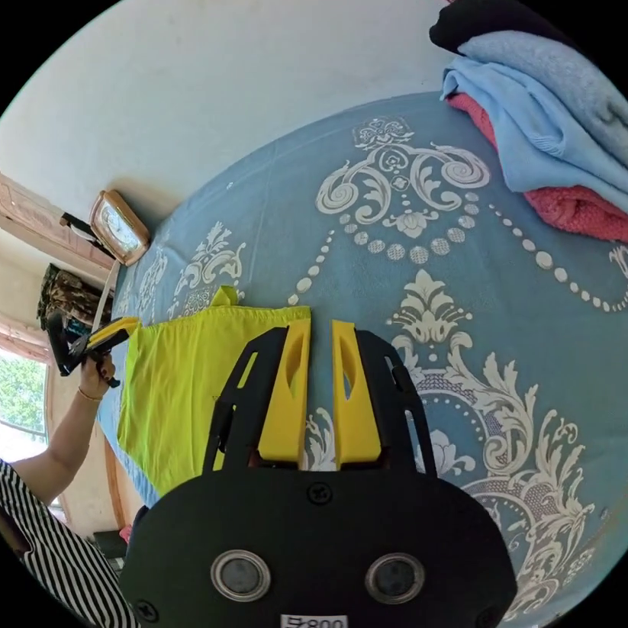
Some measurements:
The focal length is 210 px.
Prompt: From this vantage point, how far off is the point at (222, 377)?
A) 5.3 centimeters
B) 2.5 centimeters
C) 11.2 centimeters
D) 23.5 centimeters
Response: D

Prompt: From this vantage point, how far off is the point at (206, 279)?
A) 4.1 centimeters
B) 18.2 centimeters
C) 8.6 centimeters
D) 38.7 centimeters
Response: D

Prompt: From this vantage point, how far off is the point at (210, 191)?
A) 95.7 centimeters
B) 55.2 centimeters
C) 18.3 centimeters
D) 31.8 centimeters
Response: B

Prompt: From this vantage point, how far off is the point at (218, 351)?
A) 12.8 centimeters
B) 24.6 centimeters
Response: B

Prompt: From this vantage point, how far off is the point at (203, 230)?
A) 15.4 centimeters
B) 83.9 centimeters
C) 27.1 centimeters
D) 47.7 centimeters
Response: D

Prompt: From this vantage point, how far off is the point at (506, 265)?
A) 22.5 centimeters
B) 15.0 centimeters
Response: B

